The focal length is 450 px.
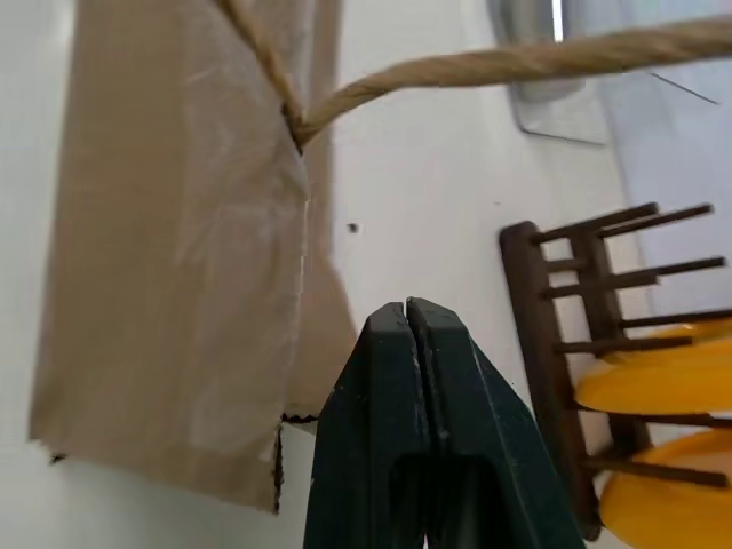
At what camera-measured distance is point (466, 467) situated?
0.194 feet

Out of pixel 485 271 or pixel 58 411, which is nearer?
pixel 58 411

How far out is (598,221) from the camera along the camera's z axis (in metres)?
0.306

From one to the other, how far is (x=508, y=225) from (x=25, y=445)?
29.9 cm

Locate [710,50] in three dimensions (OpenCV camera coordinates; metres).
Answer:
(0.056, -0.036, 0.071)

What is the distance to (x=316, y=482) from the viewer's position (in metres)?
0.059

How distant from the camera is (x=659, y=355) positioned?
0.272 metres

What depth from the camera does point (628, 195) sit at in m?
0.487

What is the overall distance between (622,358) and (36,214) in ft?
1.083

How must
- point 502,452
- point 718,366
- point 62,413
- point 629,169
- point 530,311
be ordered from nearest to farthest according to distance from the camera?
point 502,452
point 62,413
point 718,366
point 530,311
point 629,169

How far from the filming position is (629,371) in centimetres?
27.2

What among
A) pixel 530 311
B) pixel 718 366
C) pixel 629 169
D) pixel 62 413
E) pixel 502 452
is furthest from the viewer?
pixel 629 169

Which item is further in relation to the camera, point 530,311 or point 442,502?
point 530,311

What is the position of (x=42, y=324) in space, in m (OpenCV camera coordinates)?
(-0.106, 0.017, 0.150)

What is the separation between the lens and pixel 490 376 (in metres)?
0.070

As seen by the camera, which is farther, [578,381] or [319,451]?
[578,381]

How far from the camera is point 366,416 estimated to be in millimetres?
65

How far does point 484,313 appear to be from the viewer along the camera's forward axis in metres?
0.309

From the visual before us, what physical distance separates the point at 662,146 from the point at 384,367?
0.527 m

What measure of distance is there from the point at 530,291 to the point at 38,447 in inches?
11.05

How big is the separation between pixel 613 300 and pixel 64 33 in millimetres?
390

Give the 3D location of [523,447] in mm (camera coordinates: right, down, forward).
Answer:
(22, 23, 61)

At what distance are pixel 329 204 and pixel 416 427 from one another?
0.187 metres
